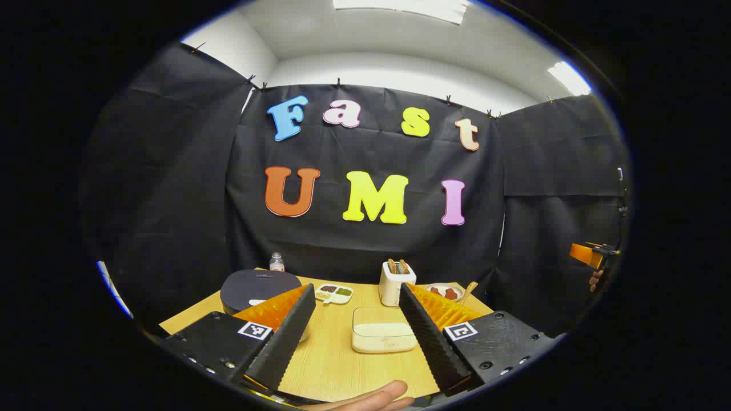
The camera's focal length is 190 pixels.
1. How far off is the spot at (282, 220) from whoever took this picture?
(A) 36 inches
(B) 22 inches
A
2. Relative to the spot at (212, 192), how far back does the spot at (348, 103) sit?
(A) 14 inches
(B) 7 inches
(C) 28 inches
B
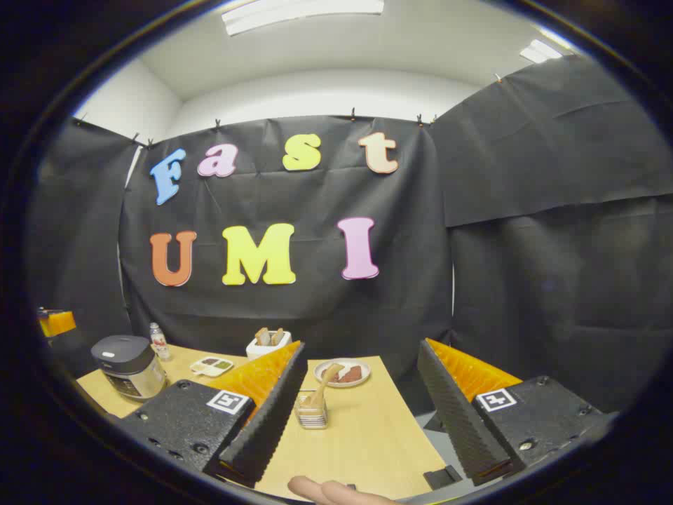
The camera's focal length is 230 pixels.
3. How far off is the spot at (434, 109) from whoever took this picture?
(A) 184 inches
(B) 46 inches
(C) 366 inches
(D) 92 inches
B
